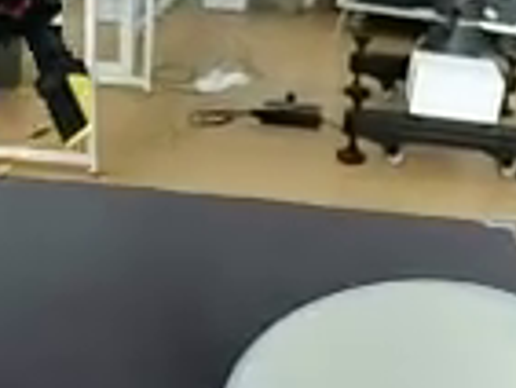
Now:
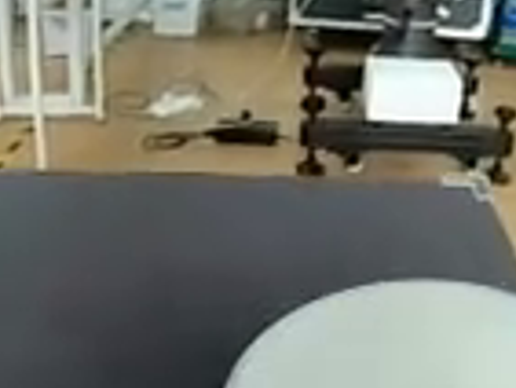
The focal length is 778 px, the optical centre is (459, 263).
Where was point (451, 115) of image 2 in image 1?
[492, 114]
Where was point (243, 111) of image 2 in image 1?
[288, 93]
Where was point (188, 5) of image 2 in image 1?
out of view
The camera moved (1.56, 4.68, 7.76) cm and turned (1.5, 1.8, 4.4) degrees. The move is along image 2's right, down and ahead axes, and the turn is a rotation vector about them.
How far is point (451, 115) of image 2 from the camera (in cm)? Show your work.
Same point in image 1: (492, 114)
Lens distortion: small
Corrected for the turn = (492, 114) rotated by (-1.5, -1.8, -4.4) degrees = (457, 134)
Disparity in y = 134 - 115 = 19 px
Pixels from centre = 134 - 263 = -129 px
Depth = (focal length * move down - pixels from centre * move ahead) / disparity = (778 * 4.68 - (-129) * 7.76) / 19 = (3641.04 - (-1001.04)) / 19 = 4642.08 / 19 = 244.3 cm
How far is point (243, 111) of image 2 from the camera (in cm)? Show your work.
Same point in image 1: (288, 93)
Lens distortion: too large to triangulate
Estimated depth: about 278.1 cm
